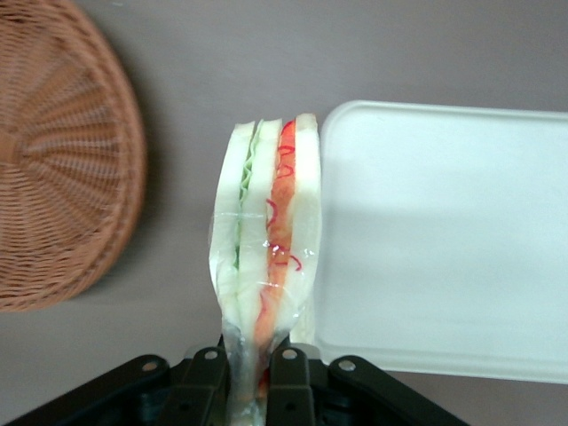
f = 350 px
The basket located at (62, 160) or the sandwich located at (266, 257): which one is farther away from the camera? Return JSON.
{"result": "basket"}

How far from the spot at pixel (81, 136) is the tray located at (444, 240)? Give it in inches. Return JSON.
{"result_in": 14.0}

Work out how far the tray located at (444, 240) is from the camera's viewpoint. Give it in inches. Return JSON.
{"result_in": 13.2}

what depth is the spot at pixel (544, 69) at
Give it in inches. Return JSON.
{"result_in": 11.8}

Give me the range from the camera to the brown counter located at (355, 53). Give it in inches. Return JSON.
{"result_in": 12.0}

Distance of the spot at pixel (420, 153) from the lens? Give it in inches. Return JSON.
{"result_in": 12.6}

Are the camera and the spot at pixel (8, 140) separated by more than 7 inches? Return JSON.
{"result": true}

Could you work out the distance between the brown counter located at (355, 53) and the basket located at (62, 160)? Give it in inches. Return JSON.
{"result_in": 11.2}

